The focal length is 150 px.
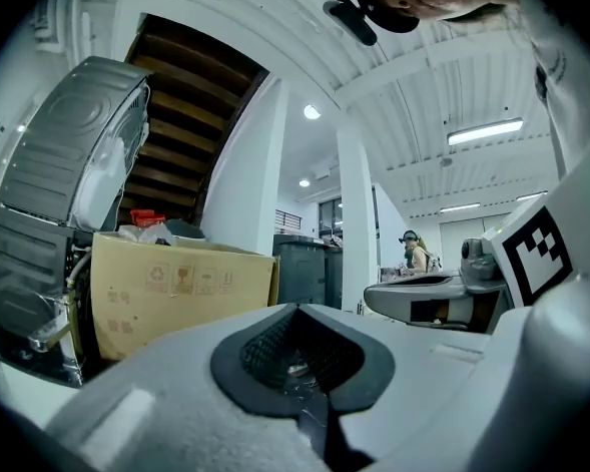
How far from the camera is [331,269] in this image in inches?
60.25

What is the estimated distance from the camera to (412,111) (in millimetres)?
1238

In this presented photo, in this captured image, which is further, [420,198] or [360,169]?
[420,198]

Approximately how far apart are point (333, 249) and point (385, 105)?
1813 mm

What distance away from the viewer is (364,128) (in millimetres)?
1682

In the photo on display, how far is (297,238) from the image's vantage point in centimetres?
100.2

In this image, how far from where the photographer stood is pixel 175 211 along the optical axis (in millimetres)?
1826

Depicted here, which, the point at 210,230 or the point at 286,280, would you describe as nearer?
the point at 286,280

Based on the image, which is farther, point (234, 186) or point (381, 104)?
point (381, 104)

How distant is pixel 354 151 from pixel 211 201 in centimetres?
175.3

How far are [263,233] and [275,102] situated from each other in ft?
3.32

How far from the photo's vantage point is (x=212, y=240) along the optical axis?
4.478 feet

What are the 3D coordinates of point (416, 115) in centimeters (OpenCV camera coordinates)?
(152.6, -149.7, 127.2)

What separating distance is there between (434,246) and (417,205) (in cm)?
163.3

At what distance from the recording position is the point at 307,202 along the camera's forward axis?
638.9cm

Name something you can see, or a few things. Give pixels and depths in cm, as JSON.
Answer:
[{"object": "cardboard box", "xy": [181, 288], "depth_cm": 30.3}]

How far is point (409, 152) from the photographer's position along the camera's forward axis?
195.4 cm

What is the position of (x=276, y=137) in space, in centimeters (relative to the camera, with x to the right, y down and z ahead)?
(-11.5, -62.9, 86.0)
